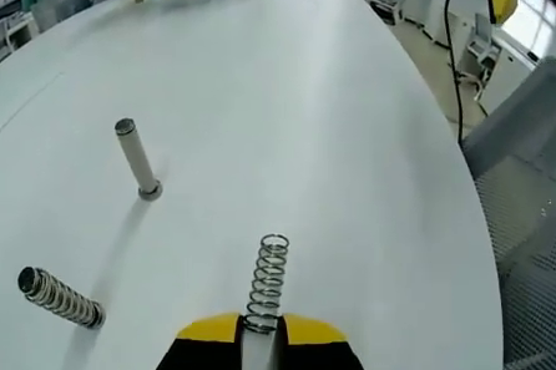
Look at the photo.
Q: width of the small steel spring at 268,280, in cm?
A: Approximately 1.5 centimeters.
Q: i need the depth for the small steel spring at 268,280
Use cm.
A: Approximately 13.2 centimeters.
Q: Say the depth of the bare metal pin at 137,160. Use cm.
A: Approximately 13.7 centimeters.
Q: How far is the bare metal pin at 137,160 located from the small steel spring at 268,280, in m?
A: Approximately 0.099 meters.
